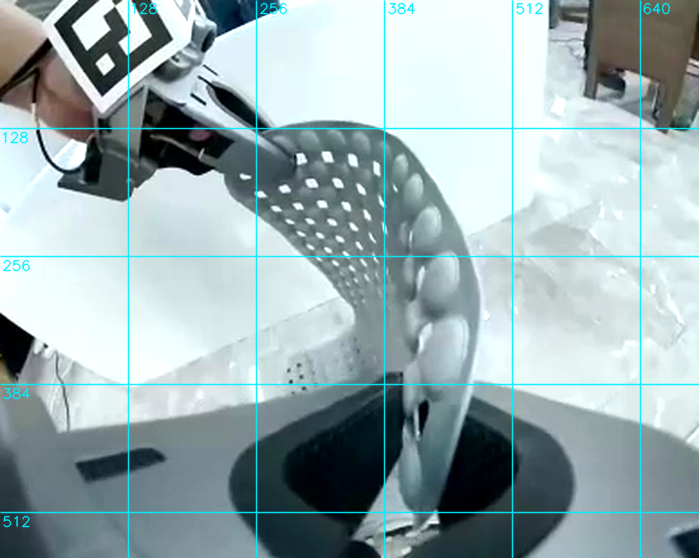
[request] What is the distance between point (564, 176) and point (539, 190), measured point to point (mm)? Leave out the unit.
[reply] 119
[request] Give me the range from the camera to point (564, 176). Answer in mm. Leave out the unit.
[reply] 633
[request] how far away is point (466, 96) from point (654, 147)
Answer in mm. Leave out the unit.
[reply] 918
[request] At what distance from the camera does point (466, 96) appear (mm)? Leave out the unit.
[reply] 376
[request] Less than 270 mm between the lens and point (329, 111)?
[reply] No.
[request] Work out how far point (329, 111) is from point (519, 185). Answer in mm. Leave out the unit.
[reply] 501
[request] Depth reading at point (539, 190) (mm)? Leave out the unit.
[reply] 643
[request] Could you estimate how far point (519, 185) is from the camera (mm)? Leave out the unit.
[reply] 566
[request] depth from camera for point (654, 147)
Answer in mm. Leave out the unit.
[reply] 531
